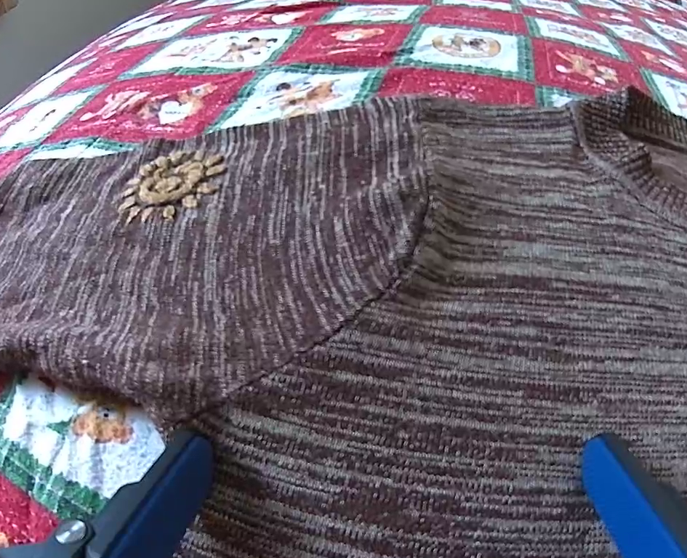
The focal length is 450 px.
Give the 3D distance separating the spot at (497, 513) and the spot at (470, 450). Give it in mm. ~18 millimeters
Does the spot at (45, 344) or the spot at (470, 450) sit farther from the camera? The spot at (45, 344)
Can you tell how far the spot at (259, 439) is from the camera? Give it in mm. ~108 millimeters
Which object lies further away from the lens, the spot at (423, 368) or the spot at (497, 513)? The spot at (423, 368)
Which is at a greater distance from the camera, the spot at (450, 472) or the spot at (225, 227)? The spot at (225, 227)
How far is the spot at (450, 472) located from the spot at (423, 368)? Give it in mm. ~31 millimeters
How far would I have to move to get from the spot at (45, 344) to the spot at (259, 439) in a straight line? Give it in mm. ~83 millimeters
